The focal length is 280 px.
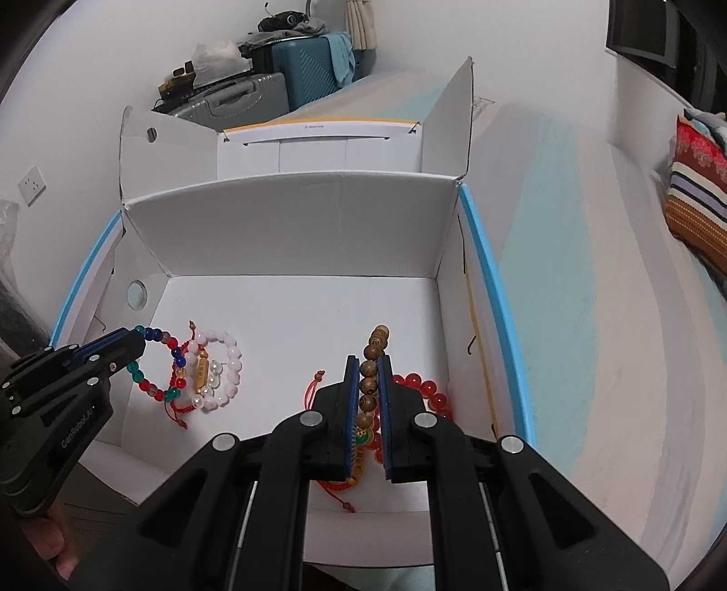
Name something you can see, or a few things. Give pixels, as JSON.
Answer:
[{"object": "brown wooden bead bracelet", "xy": [370, 364]}, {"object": "white bead bracelet", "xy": [217, 368]}]

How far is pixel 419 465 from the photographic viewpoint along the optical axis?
6.2 centimetres

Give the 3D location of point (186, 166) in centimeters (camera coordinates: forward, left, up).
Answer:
(30.1, 26.0, 18.4)

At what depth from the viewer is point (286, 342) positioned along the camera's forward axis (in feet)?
0.807

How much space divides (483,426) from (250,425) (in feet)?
0.590

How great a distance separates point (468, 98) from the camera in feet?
0.572

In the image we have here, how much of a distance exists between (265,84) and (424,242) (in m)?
0.842

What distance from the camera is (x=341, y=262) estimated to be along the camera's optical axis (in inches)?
10.69

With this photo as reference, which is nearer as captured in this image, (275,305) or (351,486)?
(351,486)

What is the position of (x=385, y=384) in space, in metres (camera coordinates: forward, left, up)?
(0.098, -0.005, -0.031)

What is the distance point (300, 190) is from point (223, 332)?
0.511ft

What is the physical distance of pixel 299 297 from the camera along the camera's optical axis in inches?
10.78

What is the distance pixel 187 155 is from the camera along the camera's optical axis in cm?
30.1

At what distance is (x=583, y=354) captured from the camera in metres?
0.234

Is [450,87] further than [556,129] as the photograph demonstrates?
No

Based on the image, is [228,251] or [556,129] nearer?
[228,251]

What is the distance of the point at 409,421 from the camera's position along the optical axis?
0.076 meters
